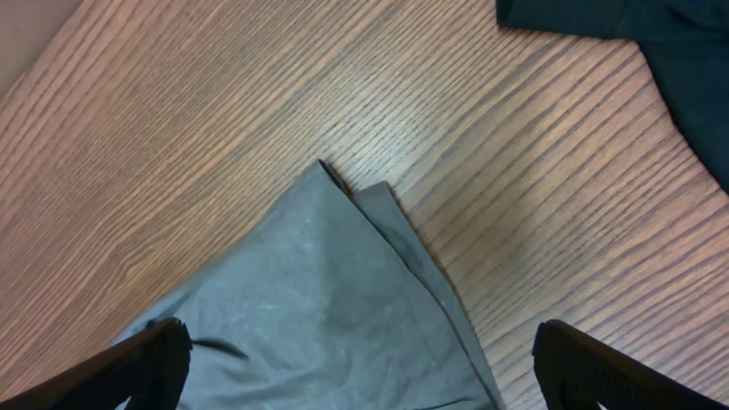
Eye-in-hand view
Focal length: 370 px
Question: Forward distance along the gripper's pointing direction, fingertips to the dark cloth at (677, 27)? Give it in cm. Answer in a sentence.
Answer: The approach depth from the fingertips to the dark cloth at (677, 27) is about 16.1 cm.

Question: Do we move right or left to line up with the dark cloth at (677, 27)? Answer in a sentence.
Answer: Horizontally, the dark cloth at (677, 27) is offset from the gripper to the right.

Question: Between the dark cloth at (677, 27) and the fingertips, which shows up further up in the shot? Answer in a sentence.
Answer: The dark cloth at (677, 27) is further up in the shot.

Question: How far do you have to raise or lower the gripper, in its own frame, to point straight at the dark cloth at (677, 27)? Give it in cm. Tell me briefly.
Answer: Move 7.6 cm up.

